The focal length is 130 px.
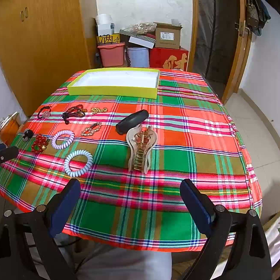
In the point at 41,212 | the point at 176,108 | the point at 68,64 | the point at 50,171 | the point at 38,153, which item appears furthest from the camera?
the point at 68,64

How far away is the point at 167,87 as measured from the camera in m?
0.39

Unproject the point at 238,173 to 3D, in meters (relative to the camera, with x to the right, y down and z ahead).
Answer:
(0.194, 0.062, 0.199)

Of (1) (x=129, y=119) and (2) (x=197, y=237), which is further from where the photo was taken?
(1) (x=129, y=119)

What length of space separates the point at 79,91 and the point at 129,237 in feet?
1.28

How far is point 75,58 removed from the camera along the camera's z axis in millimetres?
692

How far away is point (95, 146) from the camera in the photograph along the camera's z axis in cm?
23.9

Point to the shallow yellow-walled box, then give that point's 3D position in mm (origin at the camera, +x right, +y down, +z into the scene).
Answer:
[112, 89], at (-71, -138, 338)

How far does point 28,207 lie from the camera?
0.475 feet

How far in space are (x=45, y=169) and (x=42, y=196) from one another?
5.6cm

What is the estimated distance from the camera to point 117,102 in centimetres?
33.3

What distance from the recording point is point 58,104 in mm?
337

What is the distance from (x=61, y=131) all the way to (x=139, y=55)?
3.372 feet

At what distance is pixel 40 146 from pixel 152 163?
0.23 metres

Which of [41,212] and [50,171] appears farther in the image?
[50,171]

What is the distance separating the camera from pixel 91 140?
24.8 centimetres

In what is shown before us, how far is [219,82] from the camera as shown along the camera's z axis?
171.0cm

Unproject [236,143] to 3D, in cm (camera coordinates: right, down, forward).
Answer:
(22.3, 0.6, 24.6)
